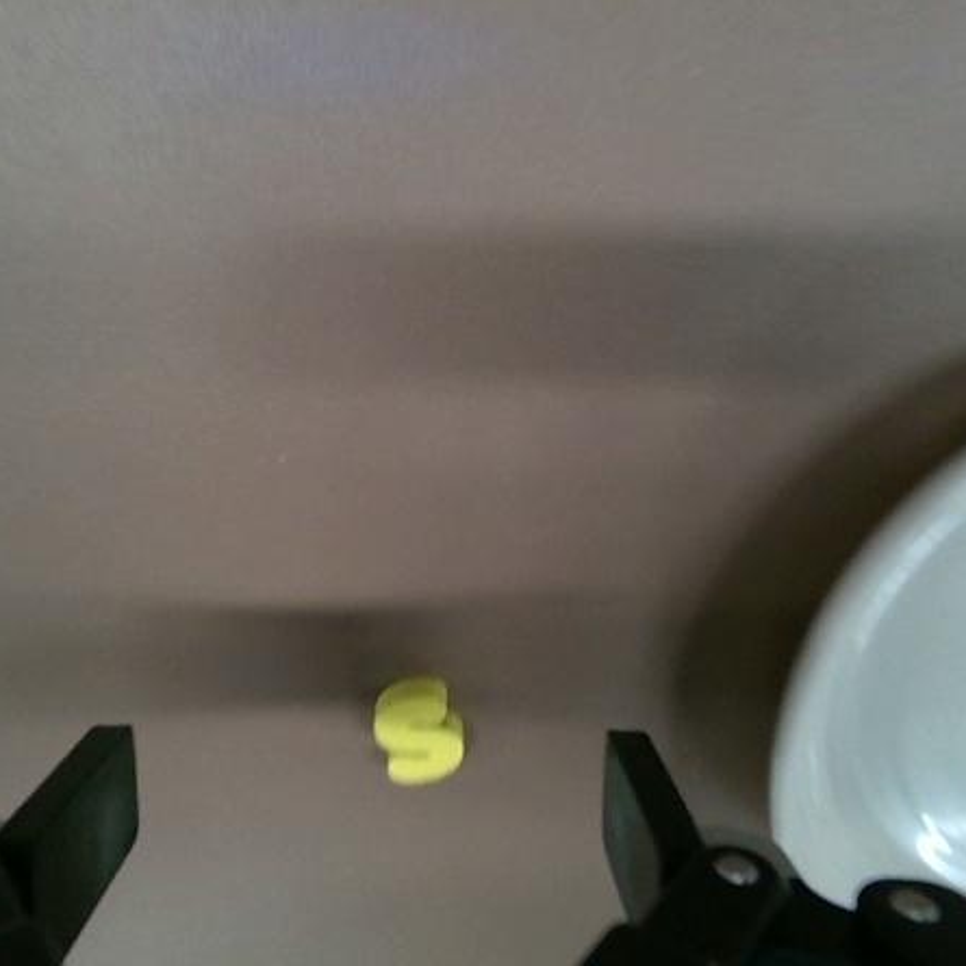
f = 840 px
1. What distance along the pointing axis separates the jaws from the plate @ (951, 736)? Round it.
Close to 0.04 m.
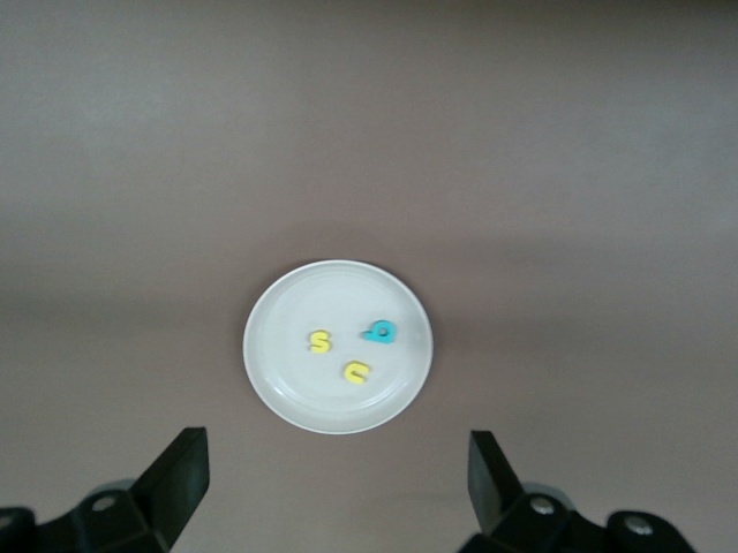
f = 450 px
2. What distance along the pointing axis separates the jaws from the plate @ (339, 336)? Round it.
Close to 0.32 m.
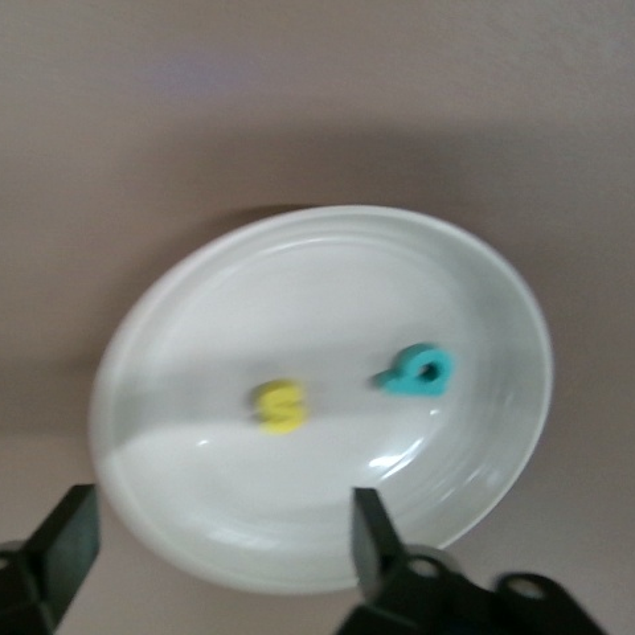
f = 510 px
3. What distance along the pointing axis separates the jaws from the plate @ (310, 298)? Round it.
Close to 0.06 m.
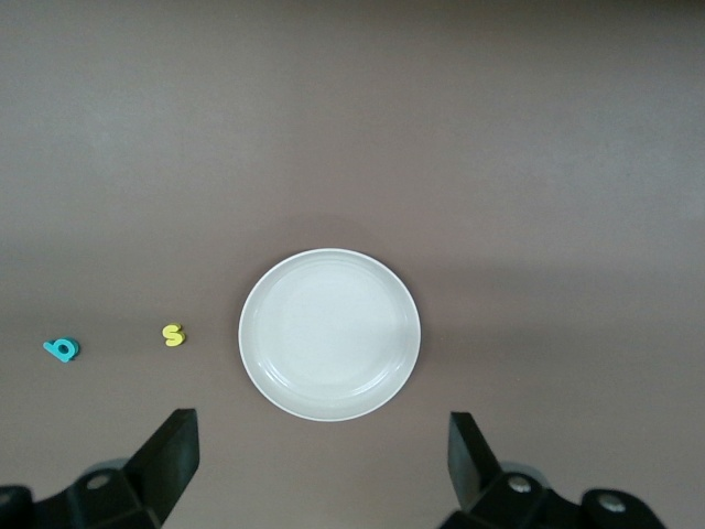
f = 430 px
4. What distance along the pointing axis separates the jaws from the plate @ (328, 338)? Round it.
Close to 0.32 m.
